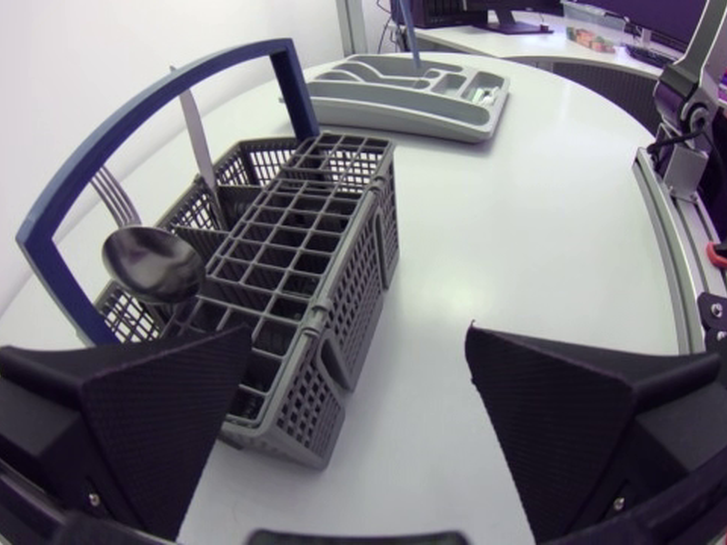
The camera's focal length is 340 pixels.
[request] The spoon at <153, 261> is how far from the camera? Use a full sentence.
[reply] The z-distance from the camera to the spoon at <153, 261> is 11.7 centimeters.
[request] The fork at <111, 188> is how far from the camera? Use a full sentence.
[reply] The z-distance from the camera to the fork at <111, 188> is 17.8 centimeters.
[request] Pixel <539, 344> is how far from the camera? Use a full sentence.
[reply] The z-distance from the camera to pixel <539, 344> is 7.1 centimeters.
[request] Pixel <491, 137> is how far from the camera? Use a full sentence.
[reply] The z-distance from the camera to pixel <491, 137> is 46.1 centimeters.
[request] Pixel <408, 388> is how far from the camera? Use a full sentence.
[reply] The z-distance from the camera to pixel <408, 388> is 24.2 centimeters.
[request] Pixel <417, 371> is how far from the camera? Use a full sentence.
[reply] The z-distance from the camera to pixel <417, 371> is 25.0 centimeters.
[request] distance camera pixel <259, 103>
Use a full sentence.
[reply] The distance from the camera to pixel <259, 103> comes out to 67.7 centimeters.
